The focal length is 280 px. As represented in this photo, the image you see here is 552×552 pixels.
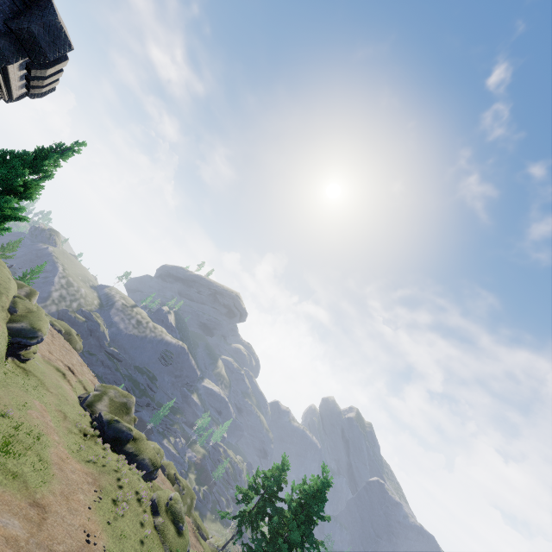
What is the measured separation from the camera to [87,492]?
23.1 metres

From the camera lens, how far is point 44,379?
38.6 m

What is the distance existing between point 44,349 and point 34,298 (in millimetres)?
10540

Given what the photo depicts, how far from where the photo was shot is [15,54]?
37.3 ft

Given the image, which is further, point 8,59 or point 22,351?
point 22,351

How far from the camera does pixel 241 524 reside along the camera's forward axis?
80.7 ft

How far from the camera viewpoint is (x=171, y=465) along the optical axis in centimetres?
5691

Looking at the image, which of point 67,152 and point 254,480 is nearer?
point 67,152

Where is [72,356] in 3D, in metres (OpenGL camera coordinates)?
(-44.78, -17.70, -60.59)

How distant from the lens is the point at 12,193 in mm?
11367

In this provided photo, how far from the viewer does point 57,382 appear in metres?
41.0

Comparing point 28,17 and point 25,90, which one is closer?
point 28,17

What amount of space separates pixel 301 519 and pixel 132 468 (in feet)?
62.6

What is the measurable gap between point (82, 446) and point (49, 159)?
30.5 meters

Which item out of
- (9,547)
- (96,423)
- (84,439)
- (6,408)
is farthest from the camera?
(96,423)

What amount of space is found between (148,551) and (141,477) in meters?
11.5

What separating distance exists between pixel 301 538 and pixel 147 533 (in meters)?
12.6

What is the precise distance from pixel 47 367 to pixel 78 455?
25.2 m

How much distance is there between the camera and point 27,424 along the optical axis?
984 inches

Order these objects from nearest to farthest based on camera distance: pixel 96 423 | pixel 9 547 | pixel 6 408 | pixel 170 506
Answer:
pixel 9 547 → pixel 6 408 → pixel 170 506 → pixel 96 423

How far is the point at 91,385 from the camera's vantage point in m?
57.9

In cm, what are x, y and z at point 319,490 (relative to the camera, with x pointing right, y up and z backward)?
(381, -1875, -2414)

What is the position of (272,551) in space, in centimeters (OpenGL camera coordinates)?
(-31, -2204, -2208)
